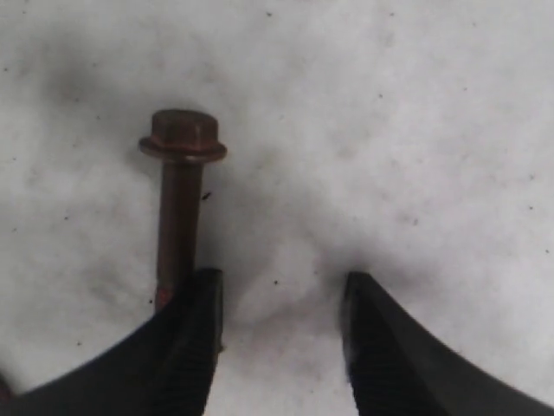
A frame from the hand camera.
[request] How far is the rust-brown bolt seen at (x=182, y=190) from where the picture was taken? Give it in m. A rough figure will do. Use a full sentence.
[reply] The distance from the camera to the rust-brown bolt seen at (x=182, y=190) is 0.11 m.
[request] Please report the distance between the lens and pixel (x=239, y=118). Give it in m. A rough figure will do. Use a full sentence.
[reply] In this image, the depth of pixel (x=239, y=118) is roughly 0.11 m.
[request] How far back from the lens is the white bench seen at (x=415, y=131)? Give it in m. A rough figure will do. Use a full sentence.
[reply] The z-distance from the camera to the white bench seen at (x=415, y=131) is 0.11 m.
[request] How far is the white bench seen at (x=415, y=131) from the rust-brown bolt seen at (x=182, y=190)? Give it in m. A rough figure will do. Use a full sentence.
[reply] Between the white bench seen at (x=415, y=131) and the rust-brown bolt seen at (x=182, y=190), the distance is 0.06 m.
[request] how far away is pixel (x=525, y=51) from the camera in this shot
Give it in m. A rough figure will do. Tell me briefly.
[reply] The camera sees pixel (x=525, y=51) at a depth of 0.11 m.
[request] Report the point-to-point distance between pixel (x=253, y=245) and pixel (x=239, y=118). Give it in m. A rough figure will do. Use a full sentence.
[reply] The segment joining pixel (x=253, y=245) and pixel (x=239, y=118) has a length of 0.04 m.
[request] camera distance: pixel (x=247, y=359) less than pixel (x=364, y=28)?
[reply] No.
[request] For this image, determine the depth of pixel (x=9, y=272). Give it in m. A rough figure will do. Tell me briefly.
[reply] Pixel (x=9, y=272) lies at roughly 0.12 m from the camera.
